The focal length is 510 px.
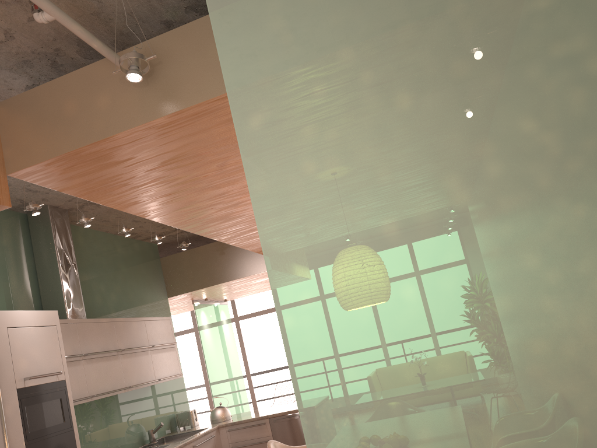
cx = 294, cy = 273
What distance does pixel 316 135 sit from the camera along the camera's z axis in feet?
3.67

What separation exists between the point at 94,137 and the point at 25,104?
1.54 ft

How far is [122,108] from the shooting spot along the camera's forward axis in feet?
8.21

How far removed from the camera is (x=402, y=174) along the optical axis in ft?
3.49

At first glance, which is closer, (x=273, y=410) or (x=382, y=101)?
(x=382, y=101)

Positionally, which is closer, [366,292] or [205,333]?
[366,292]

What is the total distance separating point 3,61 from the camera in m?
2.72

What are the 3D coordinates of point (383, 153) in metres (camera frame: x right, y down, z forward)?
(0.19, -0.25, 1.08)

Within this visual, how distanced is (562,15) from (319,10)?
0.49m

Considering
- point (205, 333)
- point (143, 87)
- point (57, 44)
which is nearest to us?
point (143, 87)

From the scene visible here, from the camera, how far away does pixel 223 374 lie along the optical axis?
8.26m

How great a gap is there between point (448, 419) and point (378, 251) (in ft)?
1.18

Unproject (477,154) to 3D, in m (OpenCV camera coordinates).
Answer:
(0.36, -0.24, 1.03)

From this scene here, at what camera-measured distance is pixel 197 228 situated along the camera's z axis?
4.56 meters

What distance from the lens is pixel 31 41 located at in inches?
103

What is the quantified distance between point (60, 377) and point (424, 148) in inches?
141

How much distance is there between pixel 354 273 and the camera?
1077 millimetres

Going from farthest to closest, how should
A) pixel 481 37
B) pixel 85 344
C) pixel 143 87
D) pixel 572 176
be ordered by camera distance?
pixel 85 344 > pixel 143 87 > pixel 481 37 > pixel 572 176

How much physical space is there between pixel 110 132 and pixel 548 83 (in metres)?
2.08

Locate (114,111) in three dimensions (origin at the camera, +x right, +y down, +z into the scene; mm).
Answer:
(-879, -795, 2512)

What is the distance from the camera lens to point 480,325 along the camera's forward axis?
100 centimetres

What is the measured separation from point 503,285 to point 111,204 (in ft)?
9.79

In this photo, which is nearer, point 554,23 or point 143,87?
point 554,23
